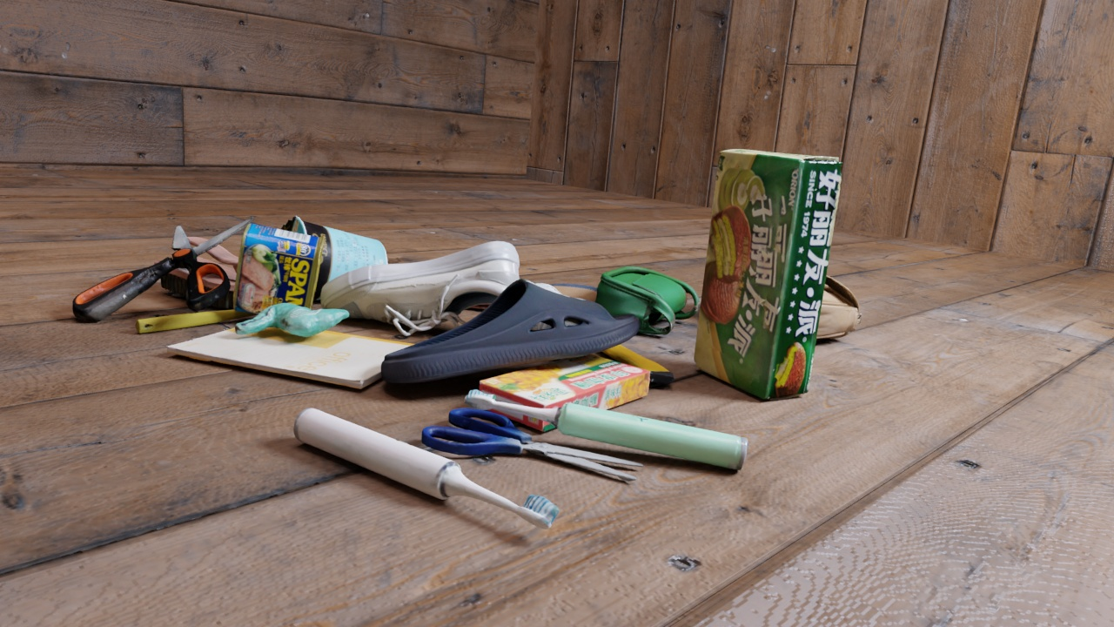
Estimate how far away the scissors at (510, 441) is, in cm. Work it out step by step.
Edges: (422, 430), (642, 464)
True size parallel to the image plane ≈ 17.3 cm
Apparent size = √((642 - 422)² + (464 - 430)²) = 223 px
Focal length ≈ 800 px
Depth = focal length × true size / apparent size = 800 × 17.3 / 223 = 62.1 cm
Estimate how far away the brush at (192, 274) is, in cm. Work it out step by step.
Edges: (173, 247), (232, 300)
True size parallel to the image plane ≈ 9.7 cm
Apparent size = √((232 - 173)² + (300 - 247)²) = 79 px
Depth = focal length × true size / apparent size = 800 × 9.7 / 79 = 98.2 cm
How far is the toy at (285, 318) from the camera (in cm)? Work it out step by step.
Edges: (235, 331), (349, 313)
True size parallel to the image plane ≈ 12.0 cm
Apparent size = √((349 - 235)² + (331 - 313)²) = 115 px
Depth = focal length × true size / apparent size = 800 × 12.0 / 115 = 83.5 cm
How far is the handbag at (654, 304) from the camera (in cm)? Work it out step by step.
Edges: (600, 277), (694, 314)
True size parallel to the image plane ≈ 13.3 cm
Apparent size = √((694 - 600)² + (314 - 277)²) = 101 px
Depth = focal length × true size / apparent size = 800 × 13.3 / 101 = 105.3 cm
